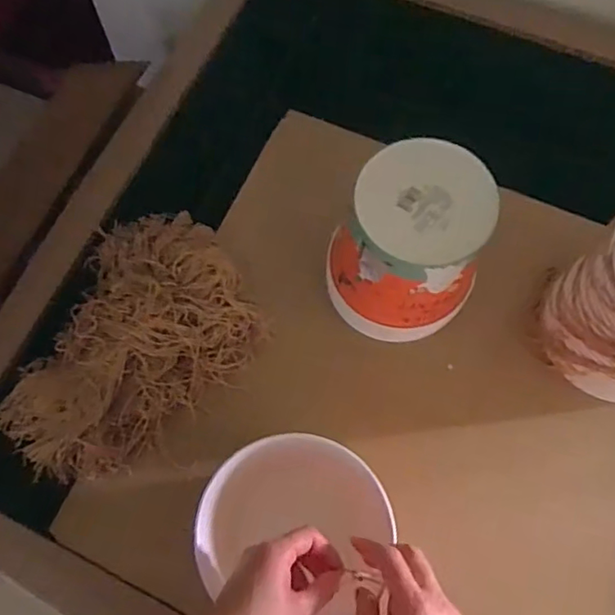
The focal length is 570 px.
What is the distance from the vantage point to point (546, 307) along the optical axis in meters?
0.645

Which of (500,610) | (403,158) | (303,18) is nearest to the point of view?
(403,158)

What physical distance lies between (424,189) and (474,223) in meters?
0.058

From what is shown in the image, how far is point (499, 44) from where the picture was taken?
0.887 m

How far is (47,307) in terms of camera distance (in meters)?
0.654

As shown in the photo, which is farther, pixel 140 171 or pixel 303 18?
pixel 303 18

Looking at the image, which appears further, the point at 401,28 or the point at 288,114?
the point at 401,28

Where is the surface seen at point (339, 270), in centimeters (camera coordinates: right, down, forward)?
(3.1, -3.8, 60.6)

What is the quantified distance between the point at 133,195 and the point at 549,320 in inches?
19.96

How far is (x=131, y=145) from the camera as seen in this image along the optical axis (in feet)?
2.362

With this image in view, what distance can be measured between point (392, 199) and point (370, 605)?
34.1cm

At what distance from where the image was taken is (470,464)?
2.195 ft

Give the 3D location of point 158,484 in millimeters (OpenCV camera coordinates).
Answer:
(-162, 191, 598)

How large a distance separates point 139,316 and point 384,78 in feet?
1.767

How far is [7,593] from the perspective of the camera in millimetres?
1266

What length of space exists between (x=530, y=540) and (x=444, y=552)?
92 millimetres

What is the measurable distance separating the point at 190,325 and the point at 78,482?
207 mm

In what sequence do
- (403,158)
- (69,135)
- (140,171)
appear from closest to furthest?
1. (403,158)
2. (140,171)
3. (69,135)

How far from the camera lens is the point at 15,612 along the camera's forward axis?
127.7 centimetres

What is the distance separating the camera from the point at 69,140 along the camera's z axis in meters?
1.041

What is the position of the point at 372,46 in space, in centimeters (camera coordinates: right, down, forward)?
(9.2, -38.5, 86.6)

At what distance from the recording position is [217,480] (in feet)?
1.566

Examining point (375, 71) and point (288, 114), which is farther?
point (375, 71)
